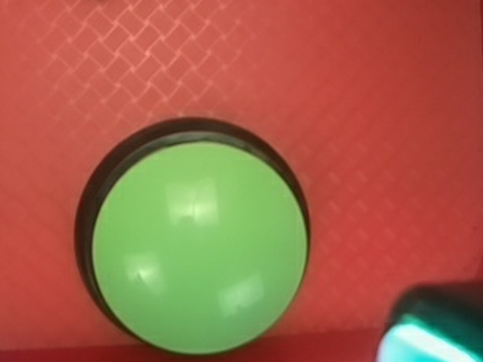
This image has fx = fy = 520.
[request] How wide is the green button near 198,242, so I know how far to open the claw?
[reply] Around 3.1 inches across.
[request] Checking: how far is the green button near 198,242 from my camera right now?
[reply] 6.7 inches.
